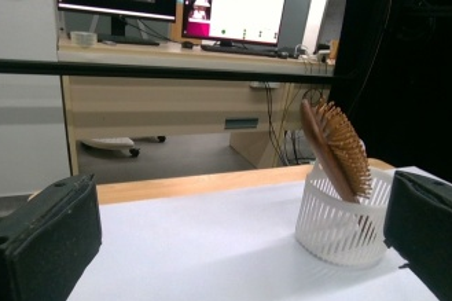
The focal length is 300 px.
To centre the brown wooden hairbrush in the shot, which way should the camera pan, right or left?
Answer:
right
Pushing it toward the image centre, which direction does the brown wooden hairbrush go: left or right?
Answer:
left
